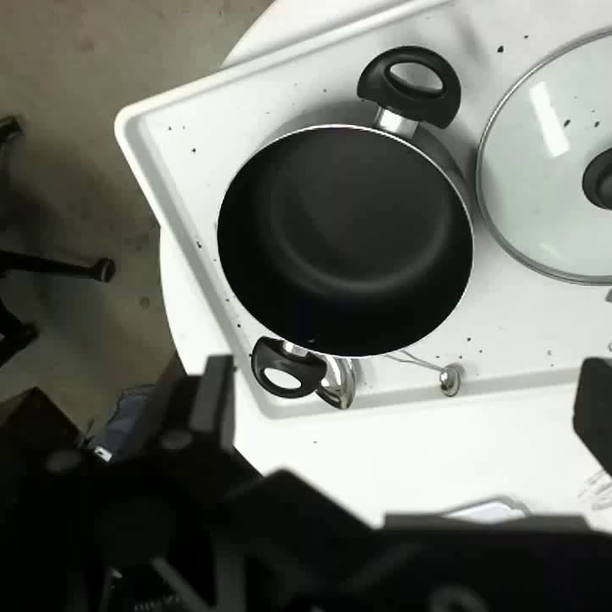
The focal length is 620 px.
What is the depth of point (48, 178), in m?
1.575
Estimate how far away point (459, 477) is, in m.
0.866
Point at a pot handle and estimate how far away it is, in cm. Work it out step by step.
Pixel: (430, 107)
Edges: (369, 63), (459, 101)
Span in the image = √((459 − 369)² + (101 − 63)²) = 98 px
Physical span ≈ 7.6 cm
Distance from the camera = focal length × physical span / span in the image = 620 × 7.6 / 98 = 48.1 cm
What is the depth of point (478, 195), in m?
0.637
